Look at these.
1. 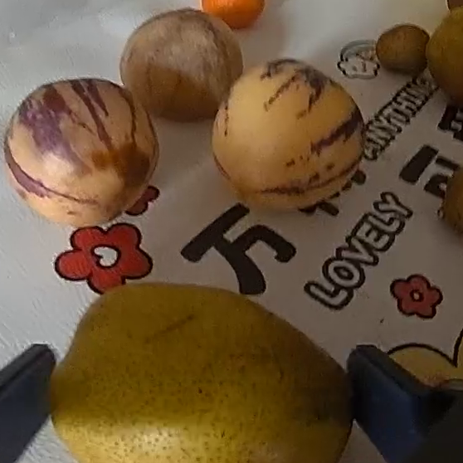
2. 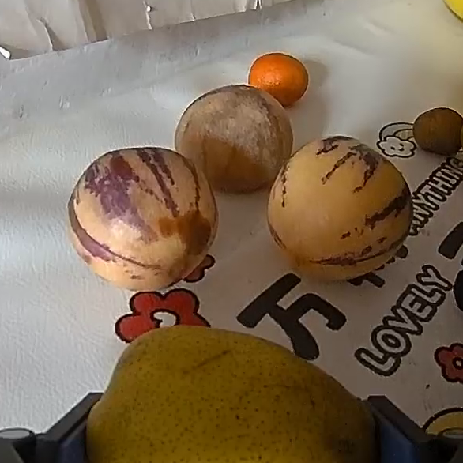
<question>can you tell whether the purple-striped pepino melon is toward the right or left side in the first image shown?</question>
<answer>Left</answer>
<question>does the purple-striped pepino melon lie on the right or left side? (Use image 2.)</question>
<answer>Right</answer>
